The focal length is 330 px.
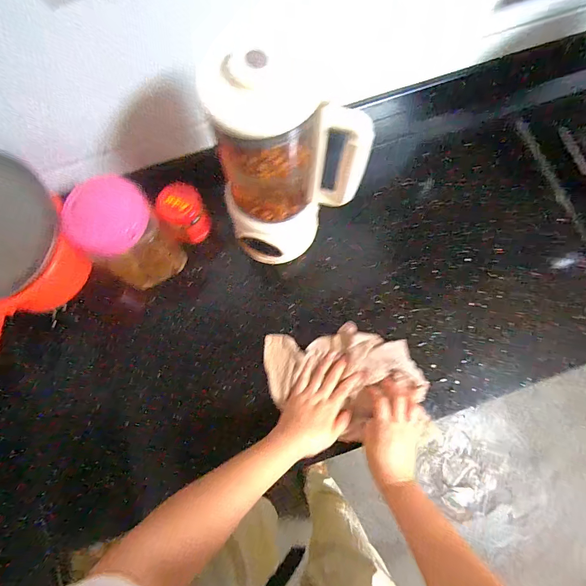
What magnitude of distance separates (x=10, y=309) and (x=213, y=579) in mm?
579

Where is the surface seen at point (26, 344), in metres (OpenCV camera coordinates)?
(-0.415, 0.081, 0.495)

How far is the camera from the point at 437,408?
0.541 m

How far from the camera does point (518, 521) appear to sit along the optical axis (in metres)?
1.175

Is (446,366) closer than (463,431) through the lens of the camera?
Yes

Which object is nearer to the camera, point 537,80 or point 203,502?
point 203,502

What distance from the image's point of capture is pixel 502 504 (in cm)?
118.6

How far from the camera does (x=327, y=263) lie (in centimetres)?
60.6

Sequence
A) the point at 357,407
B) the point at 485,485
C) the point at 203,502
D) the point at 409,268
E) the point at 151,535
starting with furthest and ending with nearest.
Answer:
the point at 485,485
the point at 409,268
the point at 357,407
the point at 203,502
the point at 151,535

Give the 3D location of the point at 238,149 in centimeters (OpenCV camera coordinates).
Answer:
(-6.0, -15.7, 36.1)

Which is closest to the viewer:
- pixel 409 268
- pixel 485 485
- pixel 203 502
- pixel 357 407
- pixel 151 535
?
pixel 151 535

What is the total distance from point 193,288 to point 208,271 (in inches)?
1.67

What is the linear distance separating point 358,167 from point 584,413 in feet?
4.901

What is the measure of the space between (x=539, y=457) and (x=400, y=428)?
113.7 centimetres

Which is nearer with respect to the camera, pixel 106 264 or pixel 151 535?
pixel 151 535

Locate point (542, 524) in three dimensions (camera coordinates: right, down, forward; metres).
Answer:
(0.880, 0.817, 1.155)

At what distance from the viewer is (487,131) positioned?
0.688m

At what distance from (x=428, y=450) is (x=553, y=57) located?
3.949ft

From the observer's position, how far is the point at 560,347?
556mm

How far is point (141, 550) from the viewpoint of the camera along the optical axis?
306 millimetres

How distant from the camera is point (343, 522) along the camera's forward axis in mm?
739

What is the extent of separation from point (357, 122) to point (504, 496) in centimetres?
145.0

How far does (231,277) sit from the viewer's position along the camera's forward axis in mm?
615
